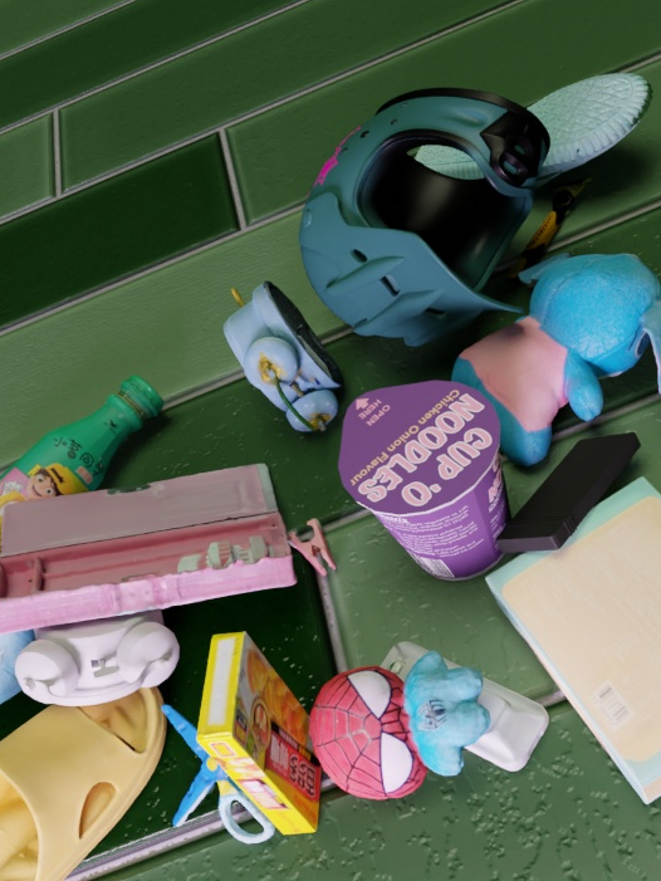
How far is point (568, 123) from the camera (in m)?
1.12
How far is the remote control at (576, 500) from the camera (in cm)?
87.1
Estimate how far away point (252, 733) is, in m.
0.76
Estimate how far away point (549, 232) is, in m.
1.09
